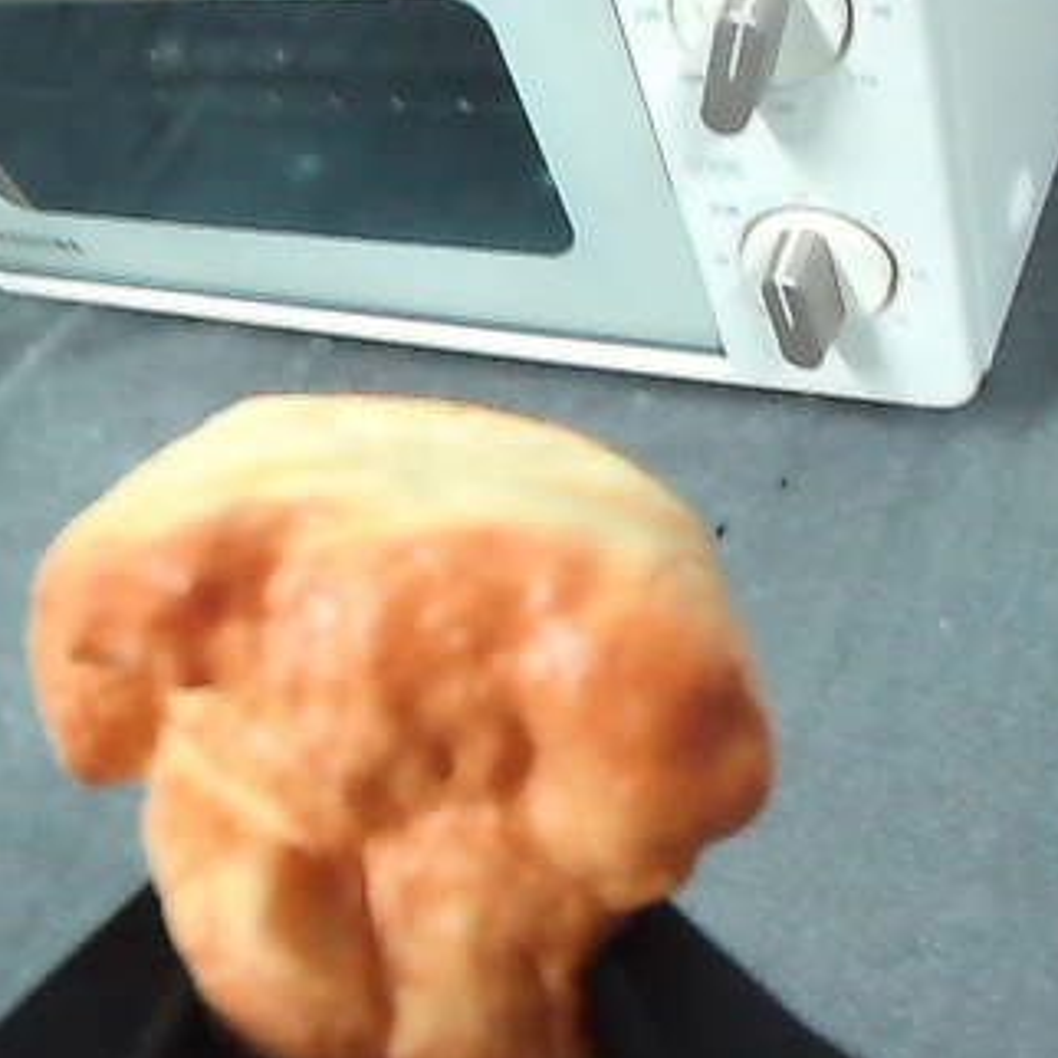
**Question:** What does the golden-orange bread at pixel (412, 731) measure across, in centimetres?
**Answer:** 3.9 centimetres.

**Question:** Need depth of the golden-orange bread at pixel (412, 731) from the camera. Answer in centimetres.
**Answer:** 8.3 centimetres.

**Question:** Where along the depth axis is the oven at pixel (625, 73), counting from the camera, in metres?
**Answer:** 0.329 metres.

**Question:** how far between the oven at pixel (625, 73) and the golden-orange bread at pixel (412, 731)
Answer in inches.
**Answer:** 10.7 inches.

